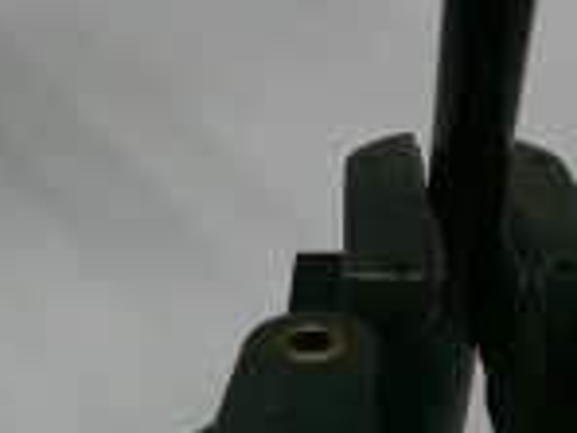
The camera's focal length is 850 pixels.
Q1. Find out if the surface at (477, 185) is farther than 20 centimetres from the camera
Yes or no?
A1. No

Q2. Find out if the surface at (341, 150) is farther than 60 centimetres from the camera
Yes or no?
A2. No

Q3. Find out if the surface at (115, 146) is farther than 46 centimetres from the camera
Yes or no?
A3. No

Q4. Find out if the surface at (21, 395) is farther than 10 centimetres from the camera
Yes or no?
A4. Yes

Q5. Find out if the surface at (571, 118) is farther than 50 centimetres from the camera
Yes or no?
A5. No

